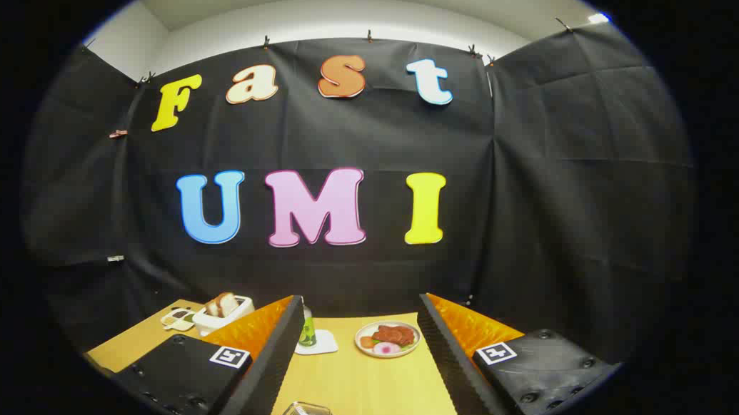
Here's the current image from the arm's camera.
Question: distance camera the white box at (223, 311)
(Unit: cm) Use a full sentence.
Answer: The depth of the white box at (223, 311) is 51.0 cm.

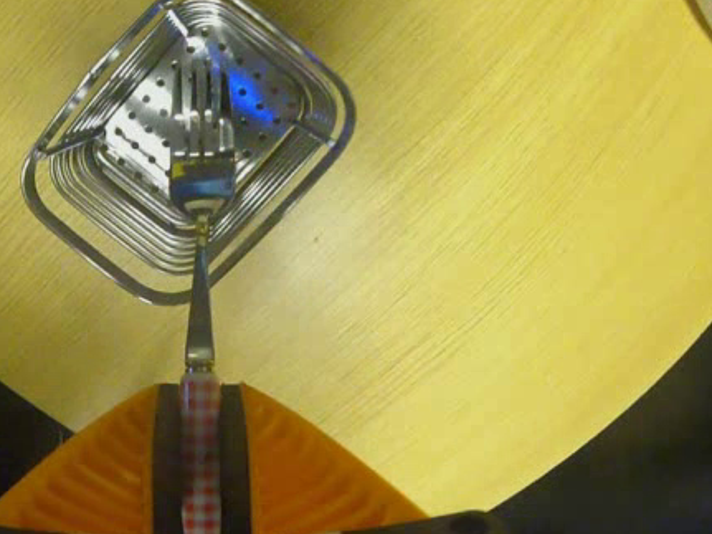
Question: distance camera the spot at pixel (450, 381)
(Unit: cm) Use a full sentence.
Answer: The depth of the spot at pixel (450, 381) is 33.7 cm.

